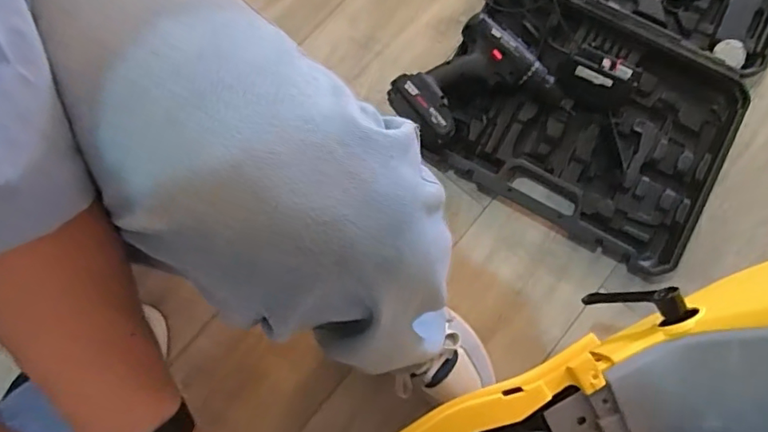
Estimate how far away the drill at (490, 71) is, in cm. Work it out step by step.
Endpoints: (420, 140), (532, 51)
Physical span ≈ 20.5 cm
Apparent span = √((532 - 420)² + (140 - 51)²) = 143 px
Focal length ≈ 520 px
Distance = focal length · physical span / apparent span = 520 · 20.5 / 143 = 74.5 cm
